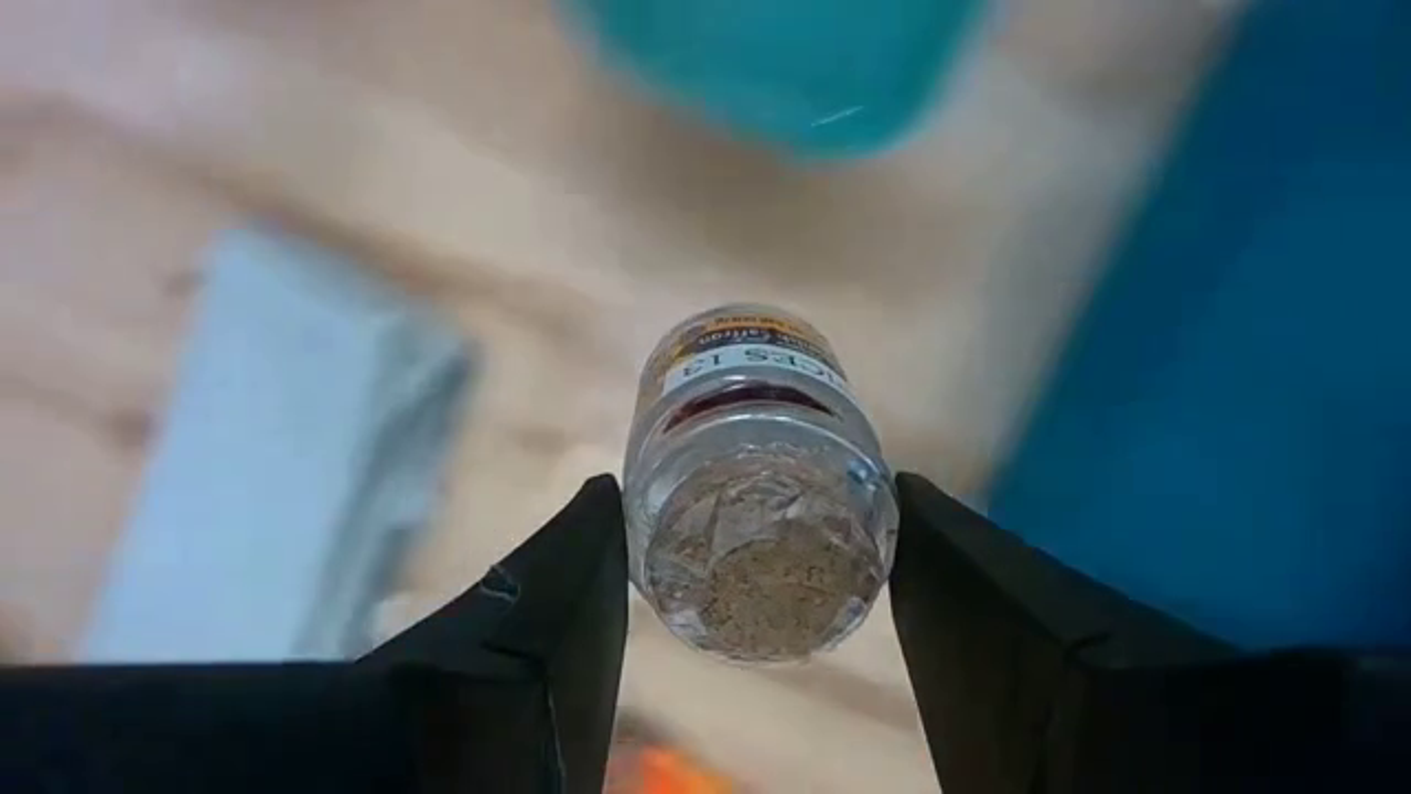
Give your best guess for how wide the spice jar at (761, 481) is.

0.036 meters

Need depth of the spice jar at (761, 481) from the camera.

0.092 meters

